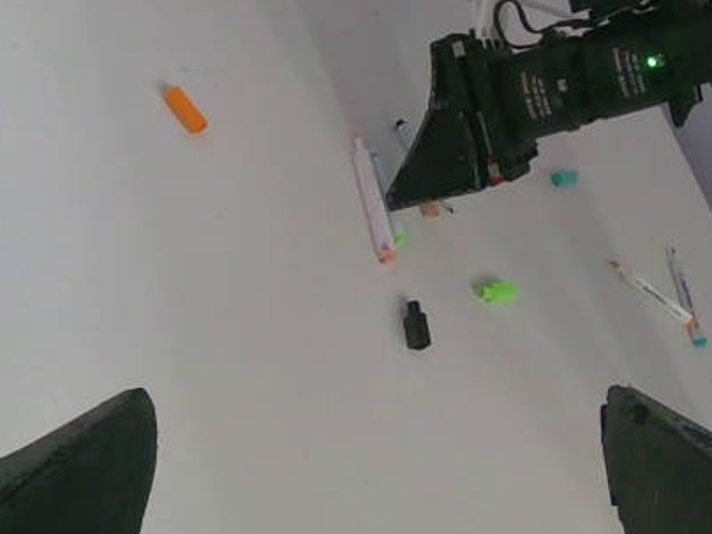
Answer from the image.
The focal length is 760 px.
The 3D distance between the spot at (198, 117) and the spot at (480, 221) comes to 24.5 cm.
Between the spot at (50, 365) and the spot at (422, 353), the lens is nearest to the spot at (50, 365).
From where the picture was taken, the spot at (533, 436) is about 54.0 cm away.
